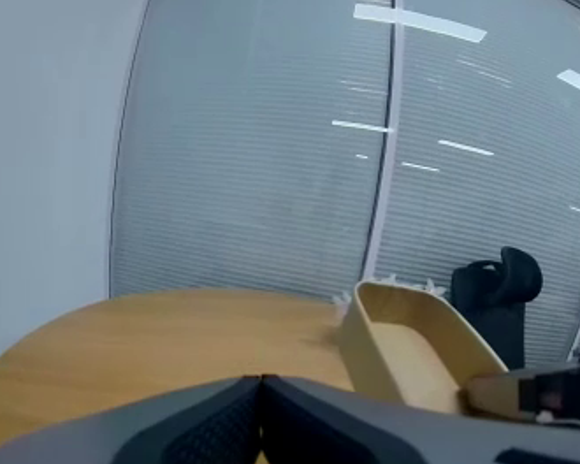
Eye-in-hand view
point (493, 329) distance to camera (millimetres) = 601
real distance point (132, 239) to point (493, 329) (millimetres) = 1250
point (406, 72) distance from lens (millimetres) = 839
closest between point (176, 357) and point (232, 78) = point (176, 357)
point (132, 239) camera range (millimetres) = 952
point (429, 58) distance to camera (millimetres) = 828
